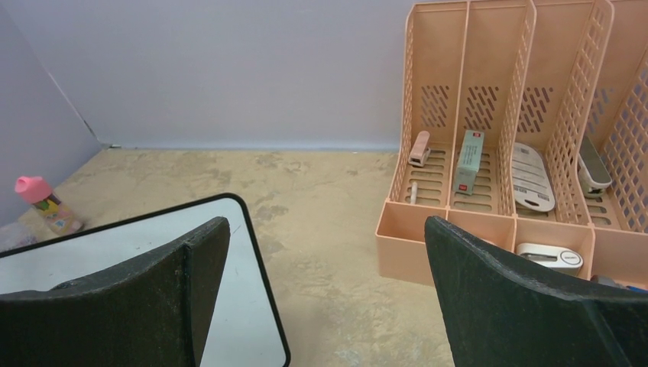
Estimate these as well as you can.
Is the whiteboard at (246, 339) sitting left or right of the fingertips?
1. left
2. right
1
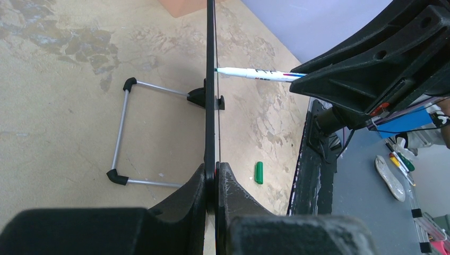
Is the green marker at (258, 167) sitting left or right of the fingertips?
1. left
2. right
2
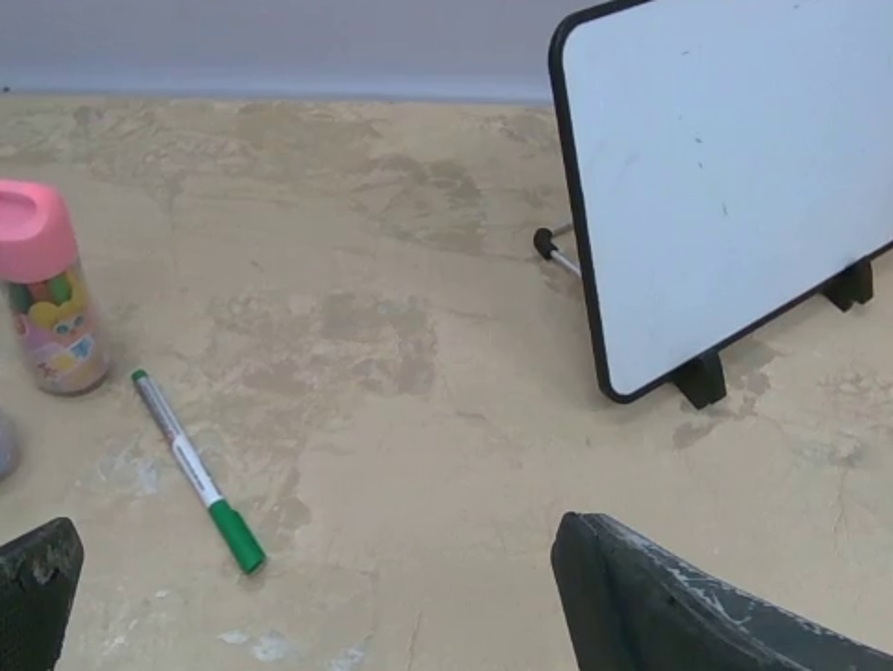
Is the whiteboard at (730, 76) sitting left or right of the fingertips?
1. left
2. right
2
